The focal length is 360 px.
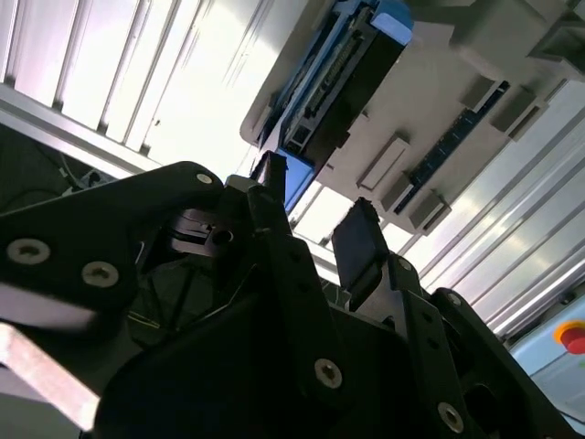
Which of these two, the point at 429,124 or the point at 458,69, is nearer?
the point at 458,69

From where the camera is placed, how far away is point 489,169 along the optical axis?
0.344m

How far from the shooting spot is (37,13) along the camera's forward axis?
0.913 feet

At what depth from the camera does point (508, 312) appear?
43.6 centimetres

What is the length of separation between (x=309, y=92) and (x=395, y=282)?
101 millimetres

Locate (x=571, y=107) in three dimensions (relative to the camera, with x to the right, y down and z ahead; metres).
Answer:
(0.245, -0.096, 0.313)

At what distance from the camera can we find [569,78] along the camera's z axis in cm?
27.2

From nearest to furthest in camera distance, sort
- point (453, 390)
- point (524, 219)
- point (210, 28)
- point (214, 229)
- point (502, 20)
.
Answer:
point (453, 390), point (214, 229), point (502, 20), point (210, 28), point (524, 219)

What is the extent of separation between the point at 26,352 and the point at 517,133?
34.1cm

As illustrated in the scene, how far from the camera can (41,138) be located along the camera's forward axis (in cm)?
32.6

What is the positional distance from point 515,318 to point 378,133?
30.7cm

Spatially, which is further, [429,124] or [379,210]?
[379,210]

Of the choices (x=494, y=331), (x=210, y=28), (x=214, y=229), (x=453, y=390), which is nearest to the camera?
(x=453, y=390)

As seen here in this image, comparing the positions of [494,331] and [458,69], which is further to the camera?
[494,331]

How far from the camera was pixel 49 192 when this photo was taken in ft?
4.128

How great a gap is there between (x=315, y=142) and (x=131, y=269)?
118 millimetres

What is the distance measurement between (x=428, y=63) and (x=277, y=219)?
247 mm

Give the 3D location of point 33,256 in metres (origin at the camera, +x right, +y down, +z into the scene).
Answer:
(-0.044, 0.007, 0.061)

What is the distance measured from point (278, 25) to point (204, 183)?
22.6 centimetres

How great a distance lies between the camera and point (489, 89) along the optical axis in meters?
0.278

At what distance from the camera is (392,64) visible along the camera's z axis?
0.152 m

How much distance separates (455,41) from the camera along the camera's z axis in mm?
162

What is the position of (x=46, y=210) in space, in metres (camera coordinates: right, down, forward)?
(-0.048, -0.001, 0.070)
